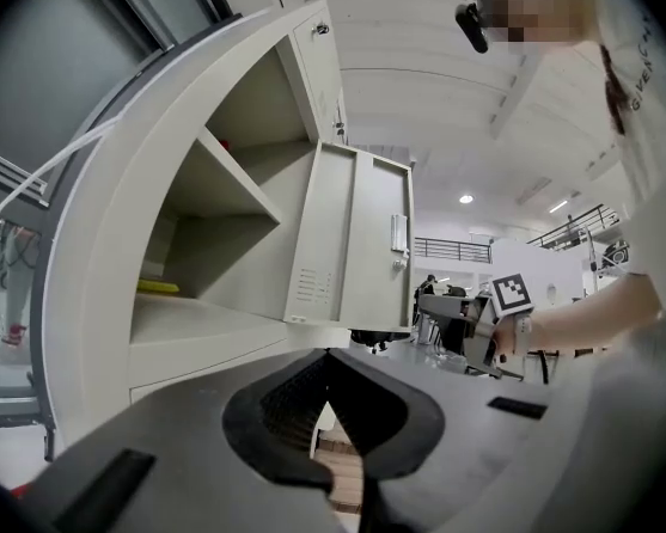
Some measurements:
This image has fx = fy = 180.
[request] Which has the larger depth value, the spot at pixel column 232, row 164 or the spot at pixel column 431, row 103?
[reply] The spot at pixel column 431, row 103
[request] Please report the distance between the lens and the spot at pixel column 451, row 226. [cm]
[reply] 654.0 cm
[request] Which is nearer to us in this shot, the spot at pixel column 465, row 133 or the spot at pixel column 295, row 167?
[reply] The spot at pixel column 295, row 167
[request] Estimate the true distance between the spot at pixel column 261, row 152 and the spot at pixel column 232, row 164. [cm]
[reply] 29.5 cm
[request] What is the distance between the spot at pixel column 215, row 218 and the spot at pixel column 451, row 226, measured point to point? [cm]
[reply] 814.2 cm
[request] how far is it the spot at pixel column 431, row 103 to the spot at pixel column 295, row 167
[cm]
[reply] 199.1 cm
